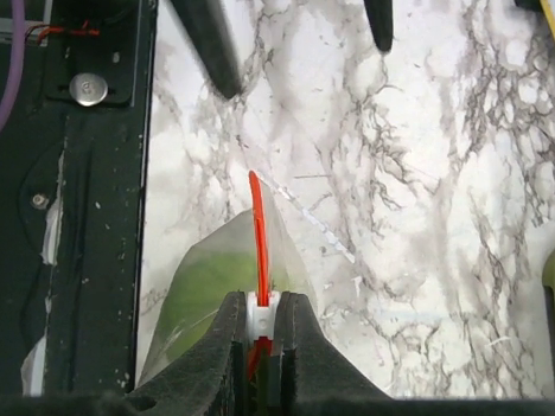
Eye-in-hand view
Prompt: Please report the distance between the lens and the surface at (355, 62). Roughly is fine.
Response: 0.49 m

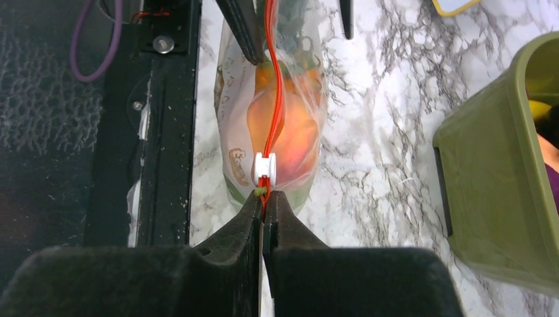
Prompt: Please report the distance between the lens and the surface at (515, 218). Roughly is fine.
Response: 0.27 m

